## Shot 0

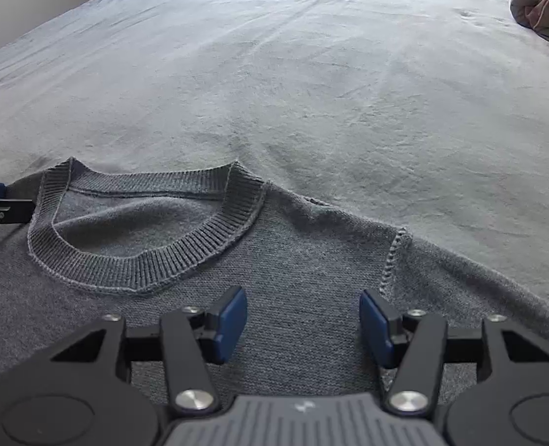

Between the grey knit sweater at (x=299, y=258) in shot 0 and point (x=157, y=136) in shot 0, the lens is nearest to the grey knit sweater at (x=299, y=258) in shot 0.
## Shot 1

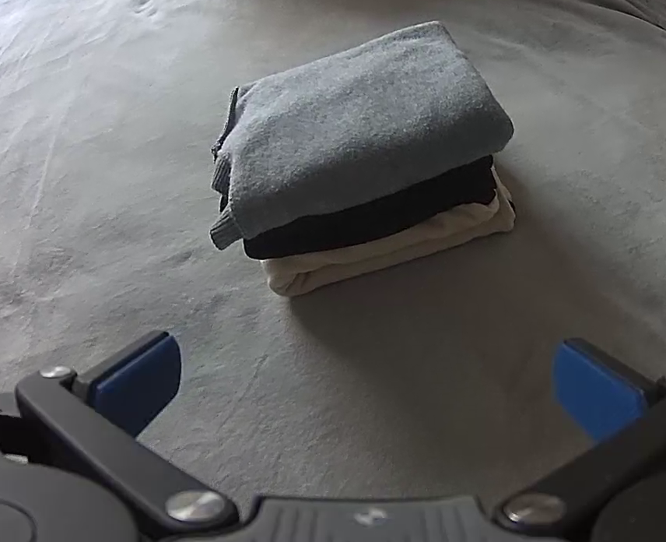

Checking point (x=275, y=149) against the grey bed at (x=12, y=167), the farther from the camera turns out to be the grey bed at (x=12, y=167).
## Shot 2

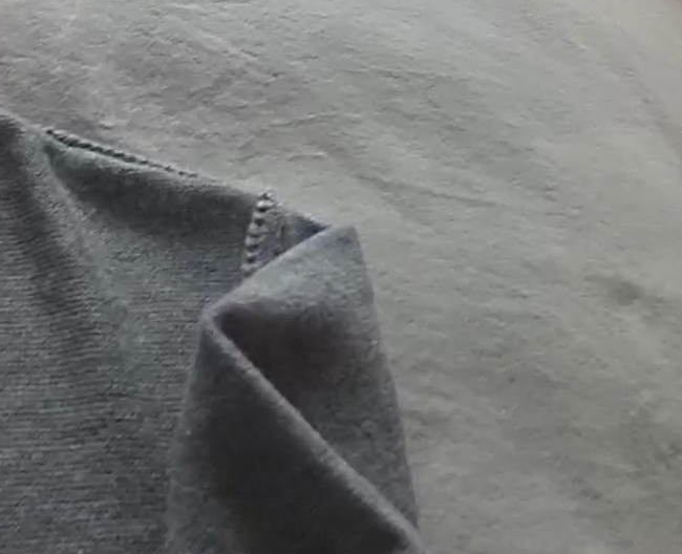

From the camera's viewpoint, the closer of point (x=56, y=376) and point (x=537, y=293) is point (x=56, y=376).
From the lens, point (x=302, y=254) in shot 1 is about 41.5 centimeters away.
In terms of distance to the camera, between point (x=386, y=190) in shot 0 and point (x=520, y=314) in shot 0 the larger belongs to point (x=386, y=190) in shot 0.
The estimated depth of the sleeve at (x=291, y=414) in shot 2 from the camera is 15.2 centimeters.
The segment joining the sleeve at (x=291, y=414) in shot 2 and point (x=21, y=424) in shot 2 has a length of 5.7 centimeters.
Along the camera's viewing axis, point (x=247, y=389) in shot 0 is 14.4 centimeters out.
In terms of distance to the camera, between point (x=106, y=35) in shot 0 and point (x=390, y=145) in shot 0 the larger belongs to point (x=106, y=35) in shot 0.
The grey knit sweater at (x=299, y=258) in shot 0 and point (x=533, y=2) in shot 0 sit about 73.4 centimeters from each other.
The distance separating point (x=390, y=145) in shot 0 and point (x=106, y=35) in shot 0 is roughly 66.3 centimeters.
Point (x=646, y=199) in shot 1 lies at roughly 40.5 centimeters from the camera.
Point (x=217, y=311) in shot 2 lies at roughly 17.2 centimeters from the camera.
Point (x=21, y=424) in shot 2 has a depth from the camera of 15.3 centimeters.
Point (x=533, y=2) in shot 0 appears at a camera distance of 48.7 centimeters.
